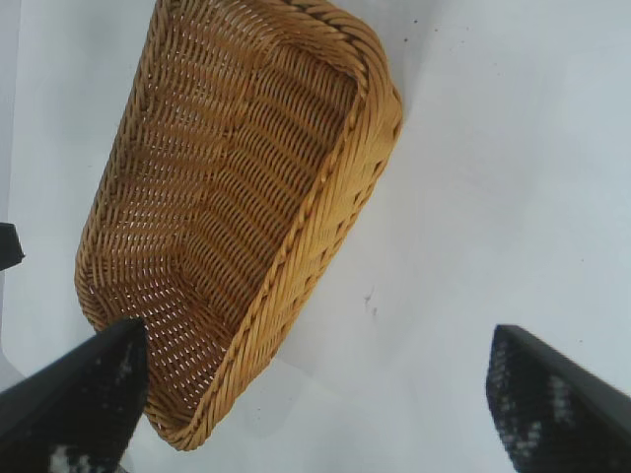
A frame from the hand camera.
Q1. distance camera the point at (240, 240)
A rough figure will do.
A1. 39 cm

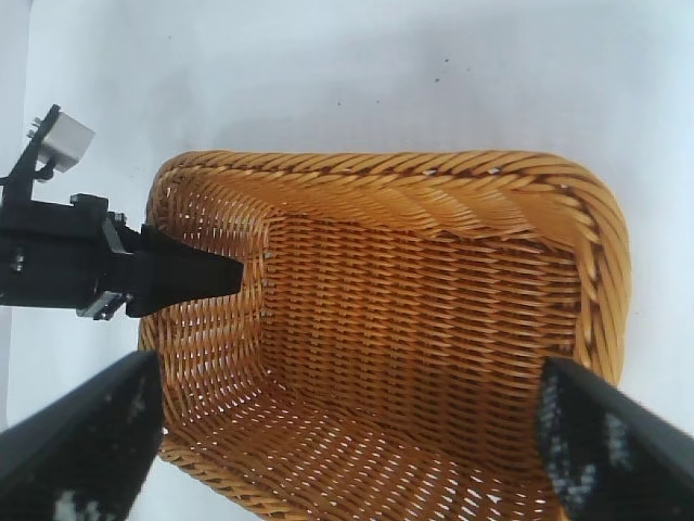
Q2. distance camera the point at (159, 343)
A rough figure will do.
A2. 33 cm

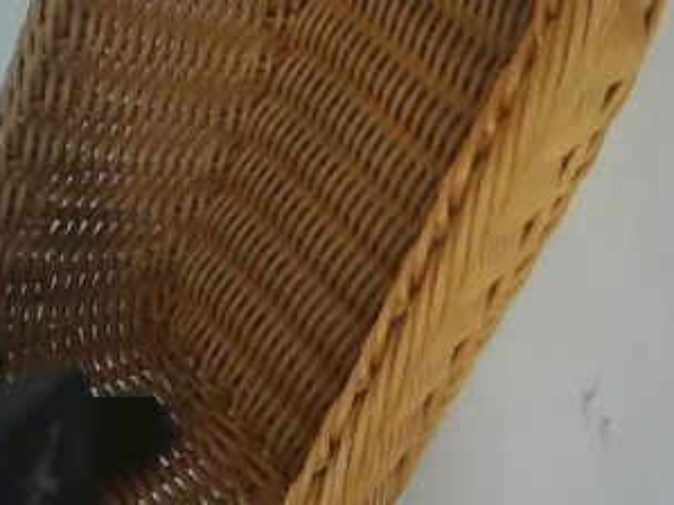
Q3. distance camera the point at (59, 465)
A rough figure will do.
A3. 12 cm

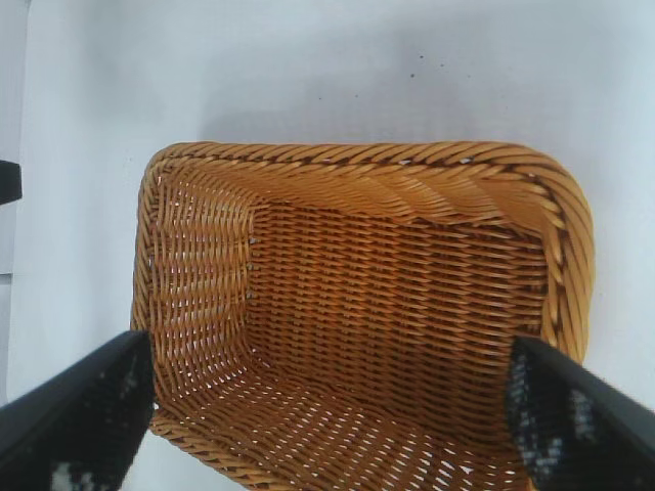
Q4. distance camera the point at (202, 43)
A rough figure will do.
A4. 43 cm

